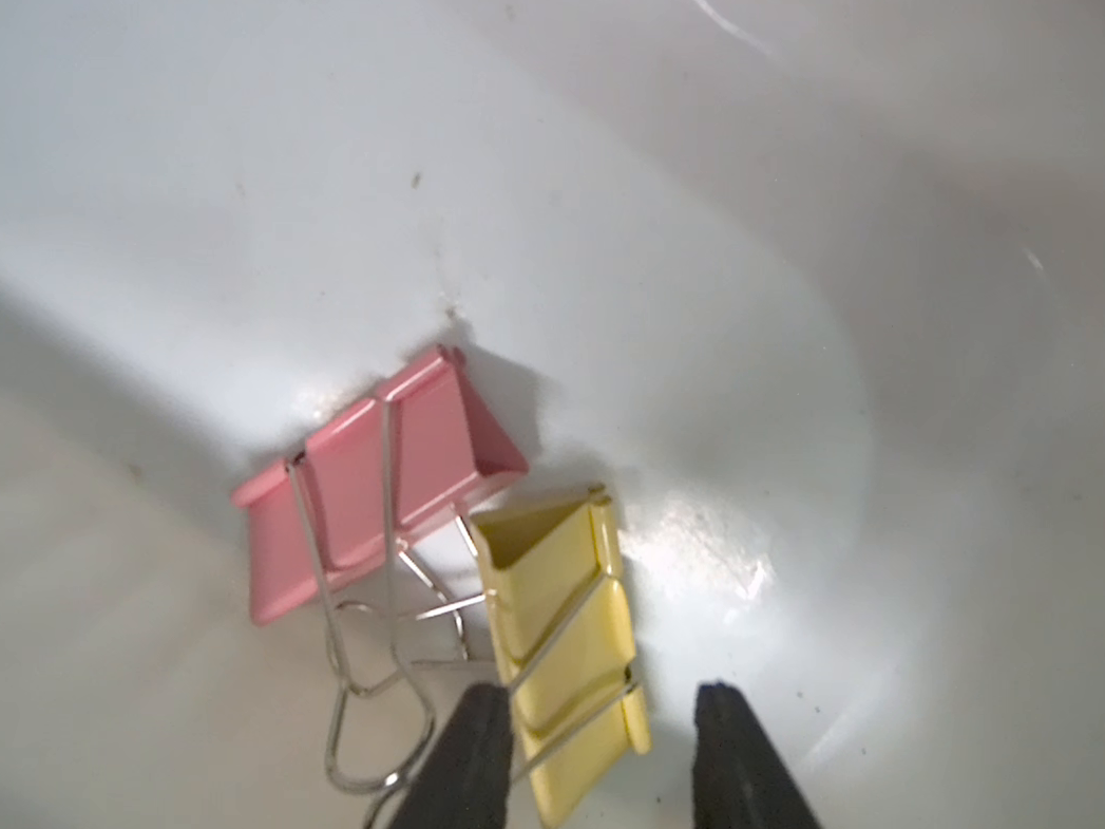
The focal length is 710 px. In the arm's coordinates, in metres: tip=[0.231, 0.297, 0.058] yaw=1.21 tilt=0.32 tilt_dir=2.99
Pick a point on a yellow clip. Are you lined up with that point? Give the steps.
Yellow clip: at (564, 610)
Going straight down, the gripper lands at: (618, 576)
Error right in the image ≈ -0.011 m
Error up in the image ≈ -0.003 m
Image right, in the arm's axes = (cos(yaw), sin(yaw)) = (cos(1.21), sin(1.21)) = (0.353, 0.936)
Image up, in the arm's axes = (-sin(yaw), cos(yaw)) = (-0.936, 0.353)
Move = error right × image right + error up × image up = -0.011 × (0.353, 0.936) + (-0.003) × (-0.936, 0.353) = (-0.001, -0.011) m
Goal = tip + move = (0.231, 0.297) + (-0.001, -0.011) = (0.230, 0.286) m
Distance to move = √((-0.001)² + (-0.011)²) = 0.011 m
Lined up (within 0.02 m)? 0.011 < 0.02, so yes
